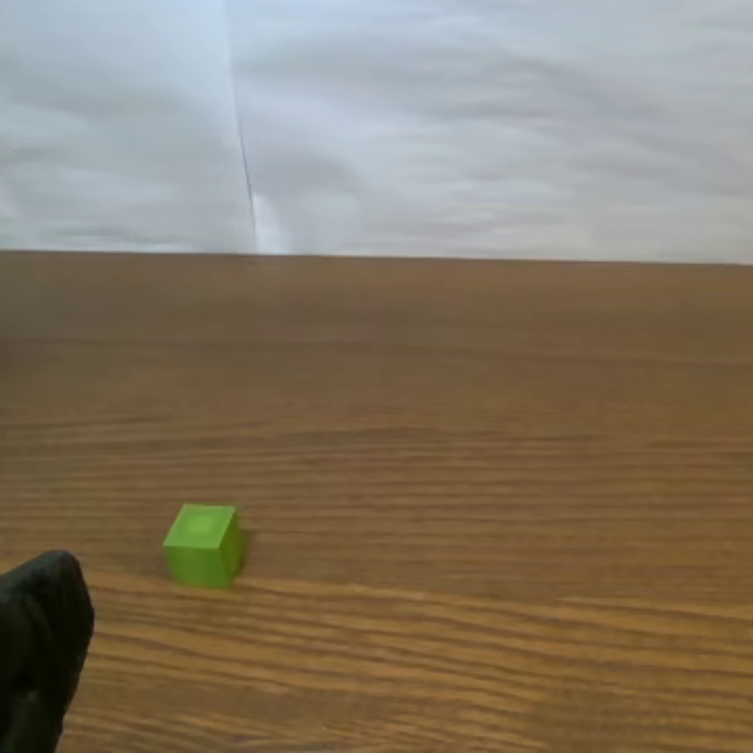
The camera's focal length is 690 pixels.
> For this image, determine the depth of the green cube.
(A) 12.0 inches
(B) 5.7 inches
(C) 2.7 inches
(A) 12.0 inches
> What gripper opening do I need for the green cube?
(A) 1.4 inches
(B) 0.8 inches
(A) 1.4 inches
